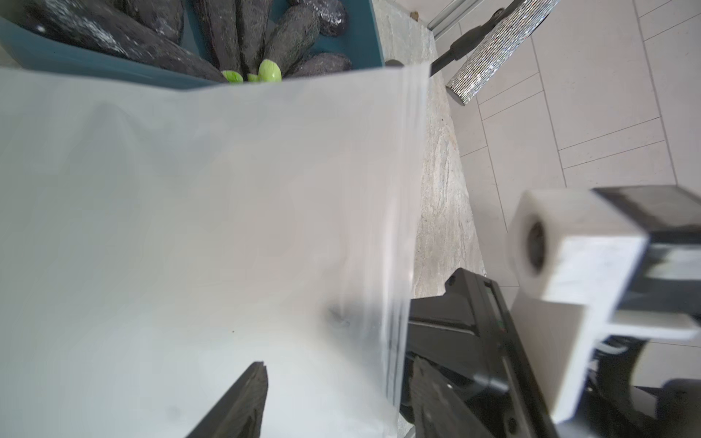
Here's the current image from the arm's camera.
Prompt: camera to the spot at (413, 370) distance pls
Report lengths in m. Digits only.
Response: 0.087

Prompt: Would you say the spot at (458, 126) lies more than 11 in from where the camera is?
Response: Yes

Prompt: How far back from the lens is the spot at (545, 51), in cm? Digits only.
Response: 48.8

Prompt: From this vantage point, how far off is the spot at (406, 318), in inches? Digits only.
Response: 5.3

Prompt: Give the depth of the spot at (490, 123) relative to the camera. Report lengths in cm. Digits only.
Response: 57.6

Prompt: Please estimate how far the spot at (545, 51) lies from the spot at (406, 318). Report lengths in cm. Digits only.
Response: 63.9

